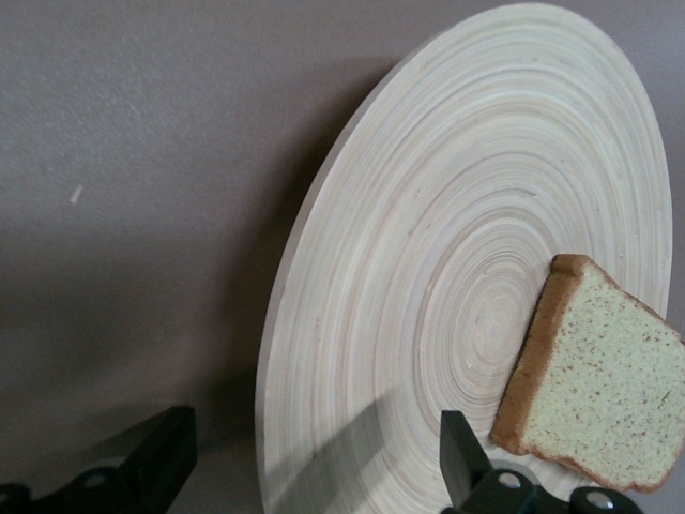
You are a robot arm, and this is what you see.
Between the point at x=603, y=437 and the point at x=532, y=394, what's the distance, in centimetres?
The distance from the point at x=603, y=437 to the point at x=532, y=394 is 6.0 centimetres.
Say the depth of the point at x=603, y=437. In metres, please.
The z-distance from the camera to the point at x=603, y=437 is 0.236 metres.
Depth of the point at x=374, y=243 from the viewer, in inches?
The point at x=374, y=243 is at a depth of 5.8 inches.
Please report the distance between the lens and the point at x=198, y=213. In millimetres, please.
The distance between the lens and the point at x=198, y=213 is 135 millimetres.
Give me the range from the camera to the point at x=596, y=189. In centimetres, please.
In camera coordinates, the point at x=596, y=189 has a depth of 24.4 centimetres.
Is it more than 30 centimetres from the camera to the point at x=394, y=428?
no
